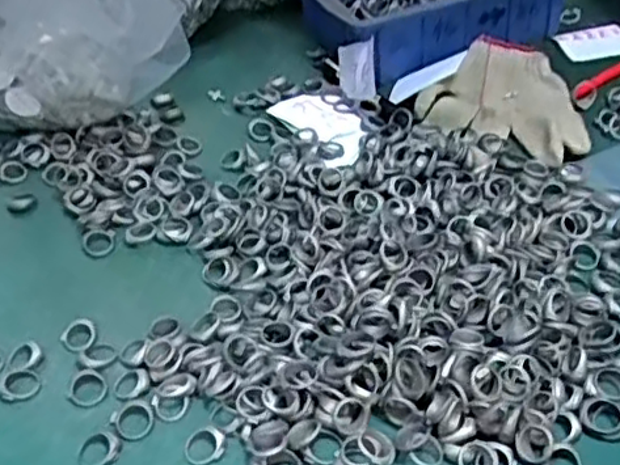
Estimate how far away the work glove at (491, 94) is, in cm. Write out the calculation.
Edges: (419, 93), (591, 150)
True size ~ 16.4 cm
Size in the image = sqrt((591 - 419)**2 + (150 - 93)**2) = 181 px
Focal length ~ 780 px
Distance = focal length * true size / size in the image = 780 * 16.4 / 181 = 70.7 cm
